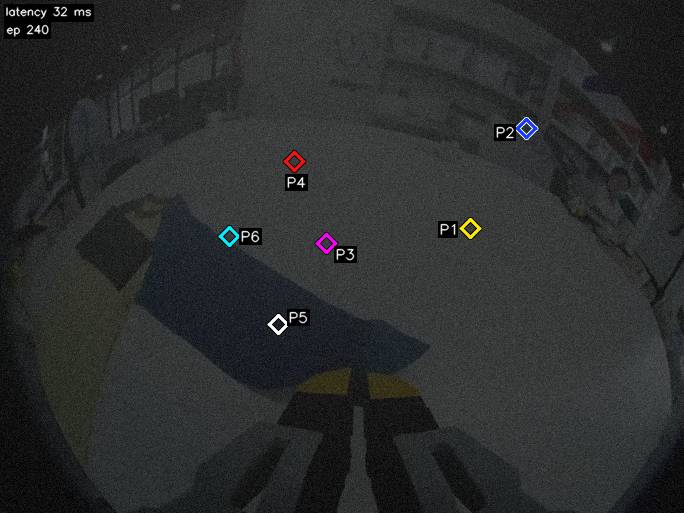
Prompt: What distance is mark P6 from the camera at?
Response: 25.7 centimeters

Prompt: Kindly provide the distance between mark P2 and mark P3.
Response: 285.9 centimeters

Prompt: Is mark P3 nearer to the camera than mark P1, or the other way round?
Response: mark P3

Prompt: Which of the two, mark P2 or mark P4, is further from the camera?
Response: mark P2

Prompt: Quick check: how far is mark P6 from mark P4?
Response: 27.2 centimeters

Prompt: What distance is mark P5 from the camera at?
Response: 18.7 centimeters

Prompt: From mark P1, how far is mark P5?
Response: 32.6 centimeters

